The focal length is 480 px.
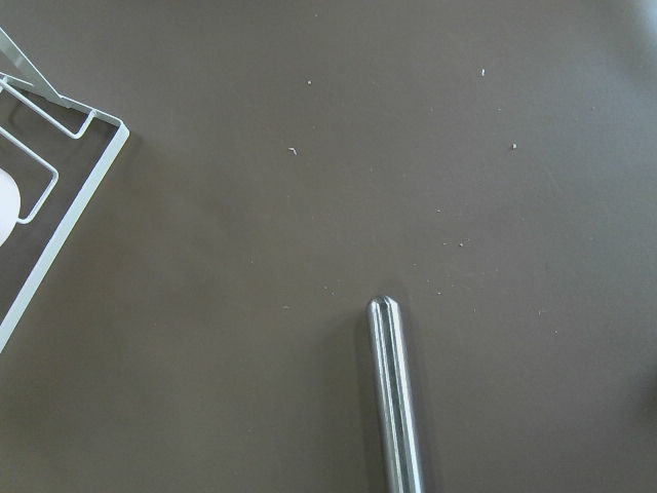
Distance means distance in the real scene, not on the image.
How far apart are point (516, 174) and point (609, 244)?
87mm

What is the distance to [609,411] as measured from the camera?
0.33 meters

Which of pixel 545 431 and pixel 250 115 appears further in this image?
pixel 250 115

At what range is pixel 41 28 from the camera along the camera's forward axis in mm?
398

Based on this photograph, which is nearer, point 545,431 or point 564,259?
point 545,431

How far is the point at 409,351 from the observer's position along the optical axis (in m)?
0.34

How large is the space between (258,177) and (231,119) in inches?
2.16

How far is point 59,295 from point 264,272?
145 mm

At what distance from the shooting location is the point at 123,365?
326mm

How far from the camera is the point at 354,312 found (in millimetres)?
342

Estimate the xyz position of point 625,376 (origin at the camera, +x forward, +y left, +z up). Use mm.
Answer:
(337, -210, -90)

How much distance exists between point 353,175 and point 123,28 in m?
0.23

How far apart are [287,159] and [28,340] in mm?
225

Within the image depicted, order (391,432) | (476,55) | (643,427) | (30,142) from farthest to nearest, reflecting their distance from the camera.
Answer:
1. (476,55)
2. (30,142)
3. (643,427)
4. (391,432)

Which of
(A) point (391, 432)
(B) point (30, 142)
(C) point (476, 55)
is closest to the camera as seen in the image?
(A) point (391, 432)

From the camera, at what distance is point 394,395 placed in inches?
12.20

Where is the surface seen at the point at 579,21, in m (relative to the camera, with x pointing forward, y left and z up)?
(0.423, -0.223, 0.203)

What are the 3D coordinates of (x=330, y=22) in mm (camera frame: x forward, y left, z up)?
(411, -1, 196)

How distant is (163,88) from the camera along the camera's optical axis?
15.23 inches

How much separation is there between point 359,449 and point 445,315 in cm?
10.9

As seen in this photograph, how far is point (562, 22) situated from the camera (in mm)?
421

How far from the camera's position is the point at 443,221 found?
1.195 feet

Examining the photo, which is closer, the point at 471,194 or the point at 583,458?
the point at 583,458
